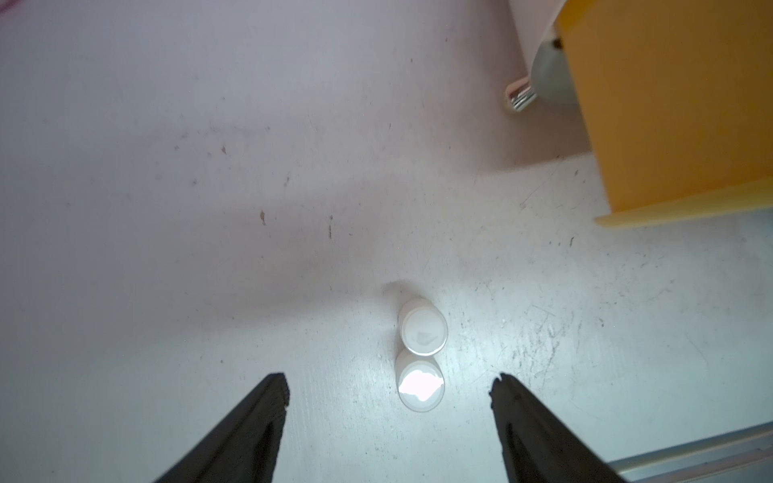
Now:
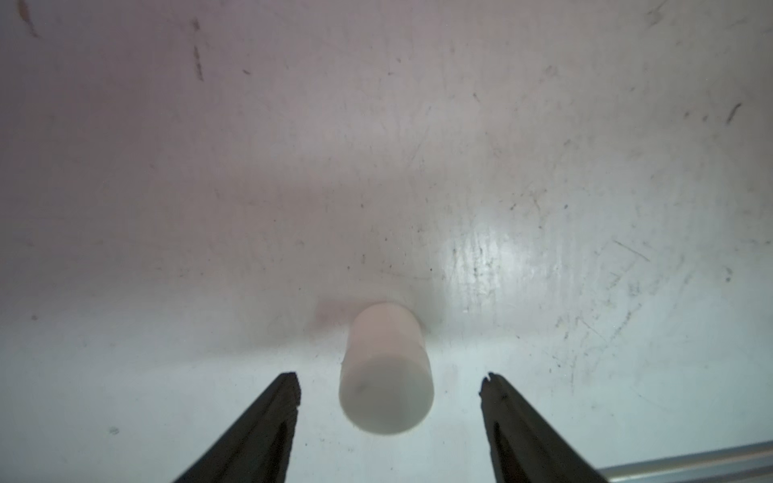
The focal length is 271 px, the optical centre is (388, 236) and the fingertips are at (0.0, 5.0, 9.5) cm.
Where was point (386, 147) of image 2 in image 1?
[412, 263]
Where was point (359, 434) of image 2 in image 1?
[401, 443]
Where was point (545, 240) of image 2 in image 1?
[496, 306]
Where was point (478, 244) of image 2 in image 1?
[461, 310]
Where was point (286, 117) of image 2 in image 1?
[366, 251]
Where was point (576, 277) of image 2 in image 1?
[517, 327]
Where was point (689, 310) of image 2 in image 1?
[588, 345]
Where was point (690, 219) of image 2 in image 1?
[569, 292]
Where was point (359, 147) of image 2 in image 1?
[399, 264]
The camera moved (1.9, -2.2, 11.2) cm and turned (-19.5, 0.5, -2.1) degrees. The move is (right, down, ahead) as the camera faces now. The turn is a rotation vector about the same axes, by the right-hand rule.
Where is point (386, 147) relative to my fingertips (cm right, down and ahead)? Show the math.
Same point in image 1: (412, 263)
Lens distortion: small
Without the rotation = (412, 263) rotated by (19.5, -0.5, 2.1) degrees = (411, 170)
Shift in x = 411 − 386 = 25 px
Pixels from centre = 411 − 388 = 23 px
Depth = (focal length × move right − pixels from centre × move ahead) ÷ shift = (271 × 1.9 − 23 × 11.2) ÷ 25 = (514.9 − 257.6) ÷ 25 = 257.3 ÷ 25 = 10.3 cm
Right of the camera ≈ -0.1 cm
Down from the camera ≈ -3.2 cm
Offset = (right, down, depth) − fingertips = (-0.1, -3.2, 10.3) − (0.0, 5.0, 9.5) = (-0.1, -8.2, 0.8) cm
Would the fingertips close on that exact spot? no
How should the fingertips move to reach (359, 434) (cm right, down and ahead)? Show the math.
Same point in image 1: (401, 443)
Lens distortion: small
Without the rotation = (401, 443) rotated by (19.5, -0.5, 2.1) degrees = (392, 324)
Shift in y = 324 − 434 = -110 px
Pixels from centre = 324 − 236 = 88 px
Depth = (focal length × move down − pixels from centre × move ahead) ÷ shift = (271 × (-2.2) − 88 × 11.2) ÷ (-110) = (-596.2 − 985.6) ÷ (-110) = -1581.8 ÷ (-110) = 14.4 cm
Right of the camera ≈ -1.6 cm
Down from the camera ≈ 9.8 cm
Offset = (right, down, depth) − fingertips = (-1.6, 9.8, 14.4) − (0.0, 5.0, 9.5) = (-1.6, 4.8, 4.9) cm
Would the fingertips close on that exact spot? no
